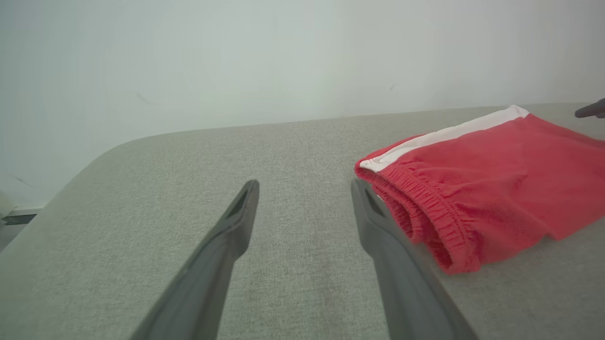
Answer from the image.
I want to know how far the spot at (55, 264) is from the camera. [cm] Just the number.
21.4
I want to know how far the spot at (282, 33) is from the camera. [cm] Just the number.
47.6
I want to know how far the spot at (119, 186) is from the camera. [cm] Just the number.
30.0
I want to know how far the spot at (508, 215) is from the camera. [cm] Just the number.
15.7
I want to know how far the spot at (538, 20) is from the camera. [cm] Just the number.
48.3
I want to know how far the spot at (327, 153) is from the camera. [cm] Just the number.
31.4
